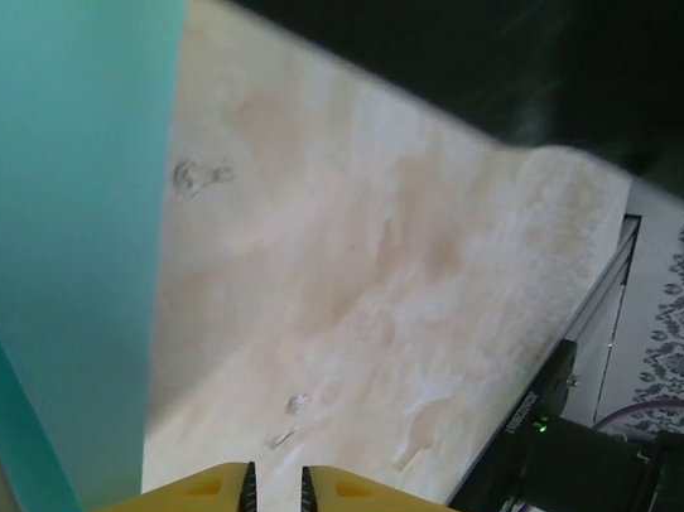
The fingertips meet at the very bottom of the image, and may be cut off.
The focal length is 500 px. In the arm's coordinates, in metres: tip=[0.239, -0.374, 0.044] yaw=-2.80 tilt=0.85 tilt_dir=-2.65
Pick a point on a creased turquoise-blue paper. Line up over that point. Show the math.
Creased turquoise-blue paper: pixel (27, 110)
Where the gripper would land: (186, 431)
Offset right in the image ~ -0.024 m
Offset up in the image ~ 0.066 m
Image right, in the arm's axes = (cos(yaw), sin(yaw)) = (cos(-2.80), sin(-2.80)) = (-0.942, -0.335)
Image up, in the arm's axes = (-sin(yaw), cos(yaw)) = (0.335, -0.942)
Move = offset right * image right + offset up * image up = -0.024 * (-0.942, -0.335) + 0.066 * (0.335, -0.942) = (0.045, -0.054) m
New position = tip + move = (0.239, -0.374) + (0.045, -0.054) = (0.284, -0.428) m
Length of the move = sqrt(0.045**2 + (-0.054)**2) = 0.070 m
Already lined up (within 0.02 m)? 0.070 >= 0.02, so no
